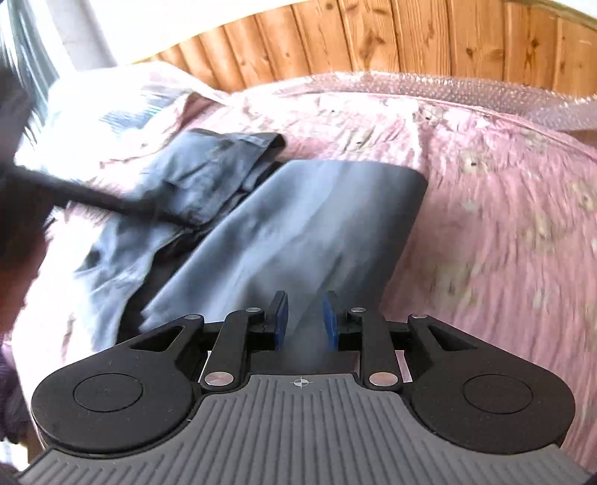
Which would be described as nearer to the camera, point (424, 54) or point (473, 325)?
point (473, 325)

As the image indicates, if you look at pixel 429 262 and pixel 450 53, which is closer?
pixel 429 262

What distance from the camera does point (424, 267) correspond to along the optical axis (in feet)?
0.740

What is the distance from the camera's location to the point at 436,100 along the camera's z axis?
1.230ft

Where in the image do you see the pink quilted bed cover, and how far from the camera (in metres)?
(504, 224), 0.225 metres

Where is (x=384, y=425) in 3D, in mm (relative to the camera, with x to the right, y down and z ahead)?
(15, 36, 41)

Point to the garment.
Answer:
(299, 224)

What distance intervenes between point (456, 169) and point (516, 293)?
0.164m

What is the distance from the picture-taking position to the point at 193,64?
54.6 cm

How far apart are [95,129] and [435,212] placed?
0.945m

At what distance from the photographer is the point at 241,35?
44.1 cm

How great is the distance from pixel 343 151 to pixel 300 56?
0.242 m

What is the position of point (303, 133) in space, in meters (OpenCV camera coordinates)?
(0.001, -0.152, 0.404)

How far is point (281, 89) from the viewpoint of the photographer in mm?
513

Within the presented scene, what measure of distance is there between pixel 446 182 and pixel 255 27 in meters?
0.441

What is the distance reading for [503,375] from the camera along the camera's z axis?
0.157 ft

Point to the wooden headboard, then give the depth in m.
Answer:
[410, 37], 0.317 m

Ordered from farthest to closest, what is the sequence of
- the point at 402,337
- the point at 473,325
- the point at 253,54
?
the point at 253,54 > the point at 473,325 > the point at 402,337

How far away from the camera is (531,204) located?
22.8cm

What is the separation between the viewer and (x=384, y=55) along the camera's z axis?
14.29 inches
